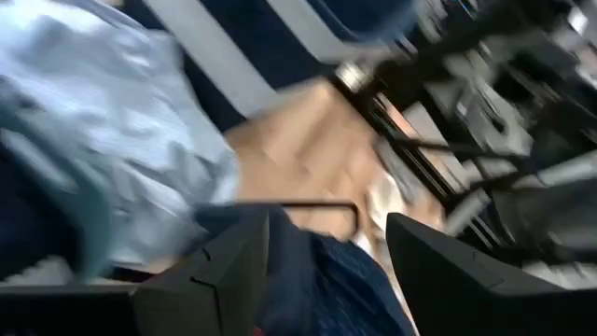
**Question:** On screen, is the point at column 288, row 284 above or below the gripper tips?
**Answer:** Below.

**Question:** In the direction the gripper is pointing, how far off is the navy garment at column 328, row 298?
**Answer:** 205 mm.

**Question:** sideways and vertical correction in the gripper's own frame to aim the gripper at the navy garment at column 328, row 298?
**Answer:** 24 mm to the right and 224 mm down.

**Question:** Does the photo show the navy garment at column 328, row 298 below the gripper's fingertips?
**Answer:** Yes.

